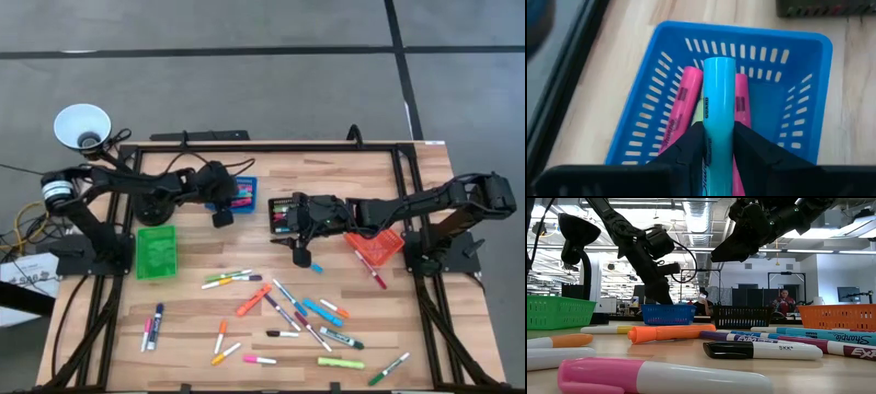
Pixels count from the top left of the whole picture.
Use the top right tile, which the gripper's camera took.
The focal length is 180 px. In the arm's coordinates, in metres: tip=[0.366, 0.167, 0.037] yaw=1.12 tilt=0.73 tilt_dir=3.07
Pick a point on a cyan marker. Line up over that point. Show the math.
Cyan marker: at (717, 109)
Where the gripper would land: (718, 130)
Error right in the picture ≈ 0.005 m
Error up in the picture ≈ 0.007 m
Picture right, in the arm's axes = (cos(yaw), sin(yaw)) = (cos(1.12), sin(1.12)) = (0.436, 0.900)
Picture up, in the arm's axes = (-sin(yaw), cos(yaw)) = (-0.900, 0.436)
Move = error right × picture right + error up × picture up = 0.005 × (0.436, 0.900) + 0.007 × (-0.900, 0.436) = (-0.004, 0.008) m
Target = tip + move = (0.366, 0.167) + (-0.004, 0.008) = (0.362, 0.175) m
Distance to move = √((-0.004)² + 0.008²) = 0.009 m
Already lined up (within 0.02 m)? 0.009 < 0.02, so yes
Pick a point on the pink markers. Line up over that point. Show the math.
Pink markers: at (680, 109)
Where the gripper would land: (718, 130)
Error right in the picture ≈ -0.037 m
Error up in the picture ≈ 0.022 m
Picture right, in the arm's axes = (cos(yaw), sin(yaw)) = (cos(1.12), sin(1.12)) = (0.436, 0.900)
Picture up, in the arm's axes = (-sin(yaw), cos(yaw)) = (-0.900, 0.436)
Move = error right × picture right + error up × picture up = -0.037 × (0.436, 0.900) + 0.022 × (-0.900, 0.436) = (-0.036, -0.024) m
Target = tip + move = (0.366, 0.167) + (-0.036, -0.024) = (0.330, 0.143) m
Distance to move = √((-0.036)² + (-0.024)²) = 0.043 m
Already lined up (within 0.02 m)? 0.043 ≥ 0.02, so no
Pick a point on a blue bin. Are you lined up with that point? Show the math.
Blue bin: at (800, 71)
Where the gripper would land: (718, 130)
Error right in the picture ≈ 0.054 m
Error up in the picture ≈ 0.040 m
Picture right, in the arm's axes = (cos(yaw), sin(yaw)) = (cos(1.12), sin(1.12)) = (0.436, 0.900)
Picture up, in the arm's axes = (-sin(yaw), cos(yaw)) = (-0.900, 0.436)
Move = error right × picture right + error up × picture up = 0.054 × (0.436, 0.900) + 0.040 × (-0.900, 0.436) = (-0.012, 0.066) m
Target = tip + move = (0.366, 0.167) + (-0.012, 0.066) = (0.354, 0.233) m
Distance to move = √((-0.012)² + 0.066²) = 0.067 m
Lined up (within 0.02 m)? 0.067 ≥ 0.02, so no
